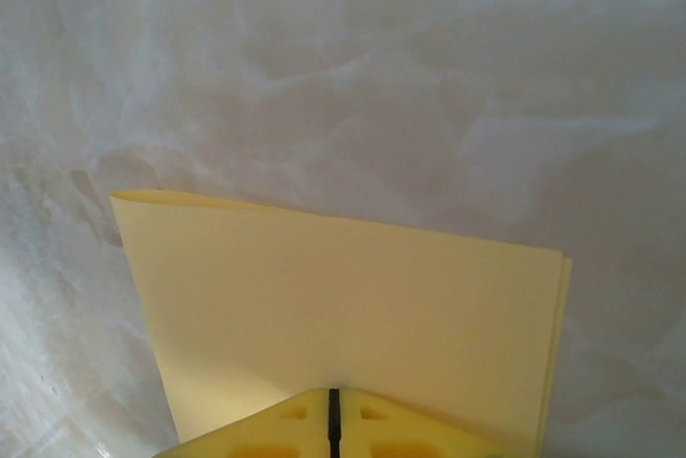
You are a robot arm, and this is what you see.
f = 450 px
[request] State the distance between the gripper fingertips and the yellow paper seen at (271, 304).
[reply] About 2.6 cm straight-line.
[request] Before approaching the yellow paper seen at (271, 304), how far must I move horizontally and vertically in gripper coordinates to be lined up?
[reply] The gripper should go 1.3 cm to the left and 2.1 cm up.
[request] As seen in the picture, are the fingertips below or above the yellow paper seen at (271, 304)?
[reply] The fingertips appear below the yellow paper seen at (271, 304) in the picture.
